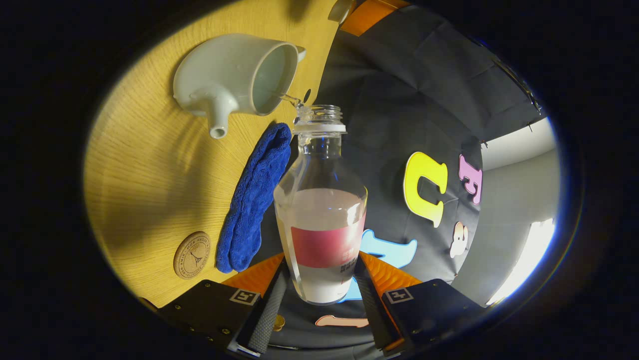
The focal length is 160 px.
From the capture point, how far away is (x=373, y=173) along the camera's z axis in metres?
0.539

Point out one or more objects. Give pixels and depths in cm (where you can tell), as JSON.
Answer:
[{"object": "teapot", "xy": [234, 74]}, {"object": "round cork coaster", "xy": [192, 254]}, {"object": "bottle", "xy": [322, 215], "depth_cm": 7.2}]

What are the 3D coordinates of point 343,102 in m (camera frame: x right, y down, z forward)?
(0.097, -0.393, 0.584)

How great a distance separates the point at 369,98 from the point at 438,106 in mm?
398

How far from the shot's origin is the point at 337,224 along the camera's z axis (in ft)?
0.244

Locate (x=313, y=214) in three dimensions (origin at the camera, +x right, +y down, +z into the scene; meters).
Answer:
(-0.003, 0.016, 0.072)

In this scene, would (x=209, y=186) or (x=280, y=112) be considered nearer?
(x=209, y=186)

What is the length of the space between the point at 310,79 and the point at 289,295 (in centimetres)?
79.4

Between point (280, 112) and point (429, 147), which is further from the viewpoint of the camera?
point (429, 147)

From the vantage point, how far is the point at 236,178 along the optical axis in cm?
24.1

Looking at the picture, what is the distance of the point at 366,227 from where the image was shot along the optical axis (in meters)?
0.493

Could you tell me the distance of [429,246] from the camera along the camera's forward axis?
530mm

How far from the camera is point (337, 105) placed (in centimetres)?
58.8

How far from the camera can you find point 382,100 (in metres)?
0.574

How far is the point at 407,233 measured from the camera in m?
0.518

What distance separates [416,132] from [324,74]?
514mm

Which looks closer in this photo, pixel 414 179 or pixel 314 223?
pixel 314 223

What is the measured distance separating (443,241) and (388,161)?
0.542m
